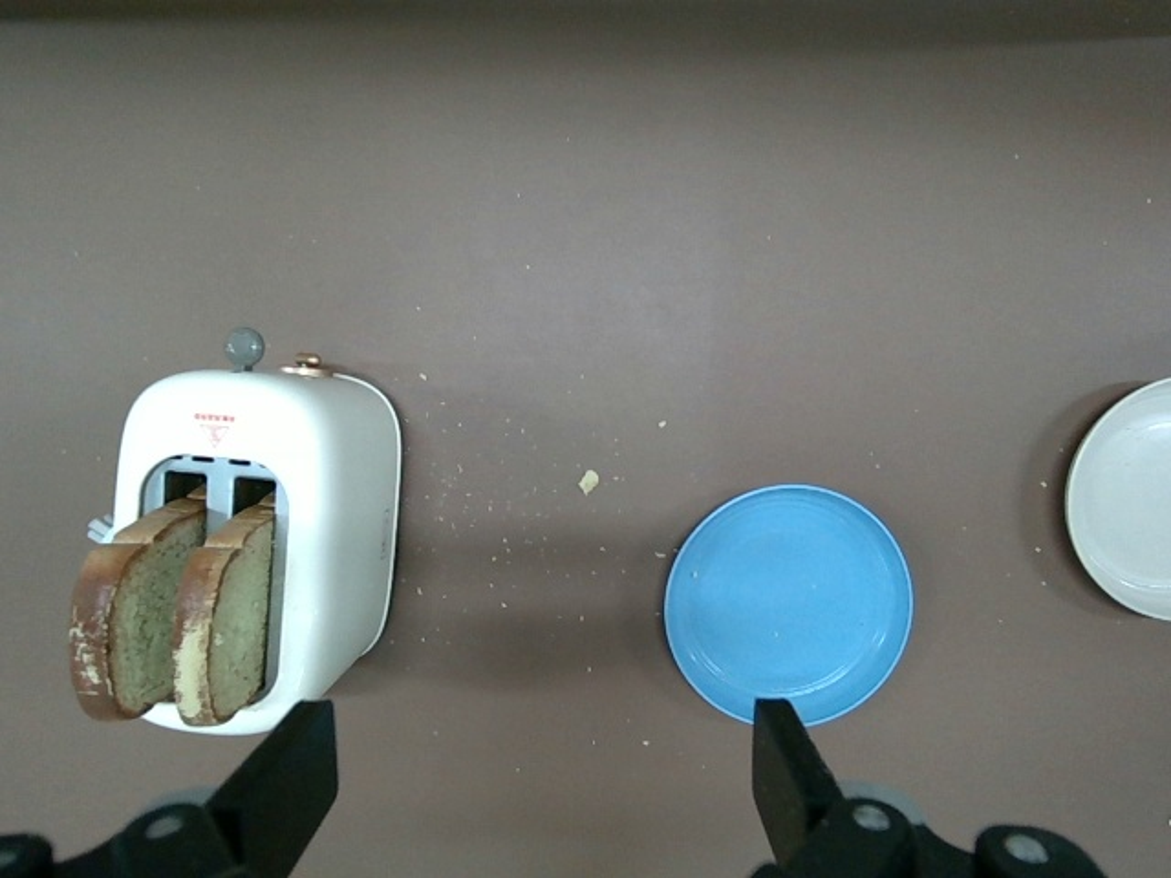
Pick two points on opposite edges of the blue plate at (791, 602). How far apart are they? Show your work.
Physical span: about 19.6 cm
Opposite edges: (667, 600), (912, 607)
Span in the image = sqrt((912 - 667)^2 + (607 - 600)^2) = 245 px
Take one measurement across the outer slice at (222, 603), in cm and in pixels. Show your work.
Physical span: about 10.5 cm
Opposite edges: (214, 722), (228, 524)
Span in the image = sqrt((228 - 214)^2 + (722 - 524)^2) = 198 px
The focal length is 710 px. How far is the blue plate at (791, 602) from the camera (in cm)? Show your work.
Distance = focal length * physical span / span in the image = 710 * 19.6 / 245 = 56.8 cm
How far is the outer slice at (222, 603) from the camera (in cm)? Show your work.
Distance = focal length * physical span / span in the image = 710 * 10.5 / 198 = 37.7 cm
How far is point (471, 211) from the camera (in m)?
0.56
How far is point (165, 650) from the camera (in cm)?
39.9
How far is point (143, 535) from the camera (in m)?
0.38
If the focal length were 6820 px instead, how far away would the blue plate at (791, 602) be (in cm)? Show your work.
Distance = focal length * physical span / span in the image = 6820 * 19.6 / 245 = 545.6 cm
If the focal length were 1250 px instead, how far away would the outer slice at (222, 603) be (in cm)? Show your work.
Distance = focal length * physical span / span in the image = 1250 * 10.5 / 198 = 66.3 cm
